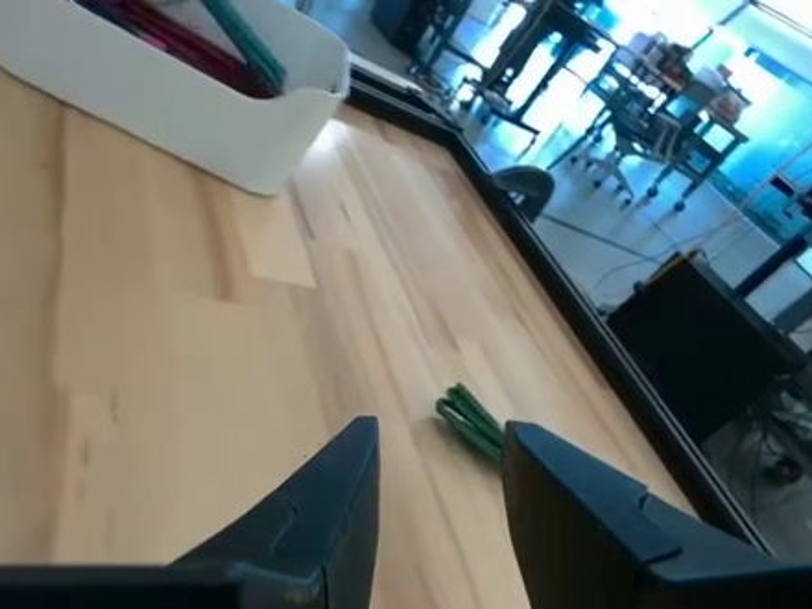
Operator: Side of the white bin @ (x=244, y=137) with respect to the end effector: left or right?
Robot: The white bin @ (x=244, y=137)? left.
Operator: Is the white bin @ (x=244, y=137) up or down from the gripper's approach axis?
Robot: Move up.
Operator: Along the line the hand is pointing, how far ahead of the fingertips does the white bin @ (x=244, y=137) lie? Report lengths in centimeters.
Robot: 27.3 cm ahead.
